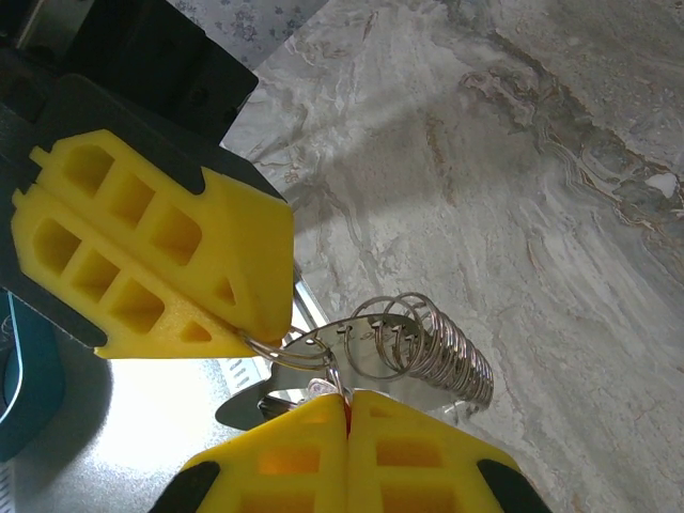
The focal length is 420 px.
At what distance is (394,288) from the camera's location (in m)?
0.40

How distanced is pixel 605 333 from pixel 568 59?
27.1 centimetres

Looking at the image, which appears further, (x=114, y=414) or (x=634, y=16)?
(x=114, y=414)

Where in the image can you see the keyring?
(433, 351)

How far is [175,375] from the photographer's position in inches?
18.84

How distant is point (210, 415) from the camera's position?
0.44 m

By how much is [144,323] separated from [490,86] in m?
0.44

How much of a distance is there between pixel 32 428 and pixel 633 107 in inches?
29.57

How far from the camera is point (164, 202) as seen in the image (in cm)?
8.9

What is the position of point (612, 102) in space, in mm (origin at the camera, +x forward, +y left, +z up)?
(368, -240, 138)

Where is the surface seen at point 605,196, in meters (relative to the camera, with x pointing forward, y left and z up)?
(0.341, -0.216, 0.050)

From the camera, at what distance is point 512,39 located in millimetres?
444

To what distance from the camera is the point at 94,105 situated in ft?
0.29

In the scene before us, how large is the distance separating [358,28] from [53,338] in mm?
608

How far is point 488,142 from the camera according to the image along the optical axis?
1.343ft

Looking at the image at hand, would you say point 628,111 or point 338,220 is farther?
point 338,220

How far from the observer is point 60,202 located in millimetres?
91
